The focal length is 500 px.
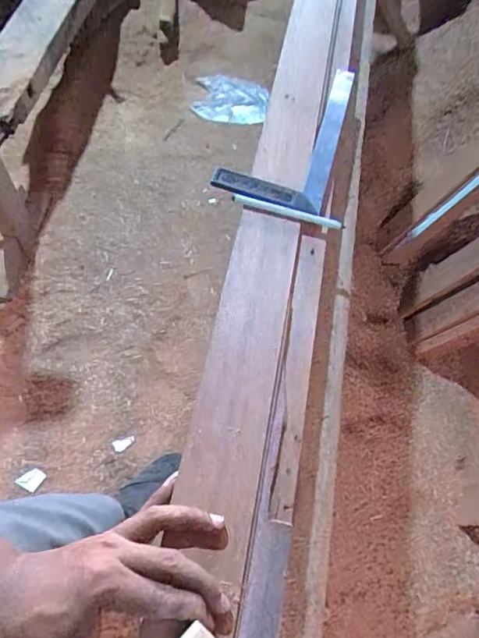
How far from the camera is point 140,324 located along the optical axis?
1.360m

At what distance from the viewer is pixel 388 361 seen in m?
1.123

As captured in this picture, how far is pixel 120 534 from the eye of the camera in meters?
0.373

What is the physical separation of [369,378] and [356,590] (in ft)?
1.341

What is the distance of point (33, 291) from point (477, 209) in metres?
1.156

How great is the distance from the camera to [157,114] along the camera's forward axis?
1.510 meters

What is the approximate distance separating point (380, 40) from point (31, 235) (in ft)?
3.679

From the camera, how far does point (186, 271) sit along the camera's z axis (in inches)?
55.65

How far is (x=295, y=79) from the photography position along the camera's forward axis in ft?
2.039

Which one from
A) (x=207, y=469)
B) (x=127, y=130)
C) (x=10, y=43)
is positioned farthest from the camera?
(x=127, y=130)

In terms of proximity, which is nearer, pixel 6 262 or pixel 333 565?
pixel 333 565

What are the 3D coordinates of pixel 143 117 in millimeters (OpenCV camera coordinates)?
(-293, -613, 1509)

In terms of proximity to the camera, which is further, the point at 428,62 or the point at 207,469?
the point at 428,62

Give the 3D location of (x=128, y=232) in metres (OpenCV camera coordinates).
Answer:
(-0.331, -0.257, 1.480)

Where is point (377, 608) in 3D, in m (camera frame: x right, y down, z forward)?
(0.237, 0.500, 0.856)

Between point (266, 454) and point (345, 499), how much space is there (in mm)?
576

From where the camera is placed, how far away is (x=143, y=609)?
33.8cm

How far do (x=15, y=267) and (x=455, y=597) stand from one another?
4.300 ft

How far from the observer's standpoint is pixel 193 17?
4.320 feet

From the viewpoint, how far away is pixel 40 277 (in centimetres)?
141.1

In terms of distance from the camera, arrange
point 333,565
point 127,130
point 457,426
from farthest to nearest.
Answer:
point 127,130 > point 457,426 > point 333,565

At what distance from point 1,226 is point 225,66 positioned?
79.4 centimetres

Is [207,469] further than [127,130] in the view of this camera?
No
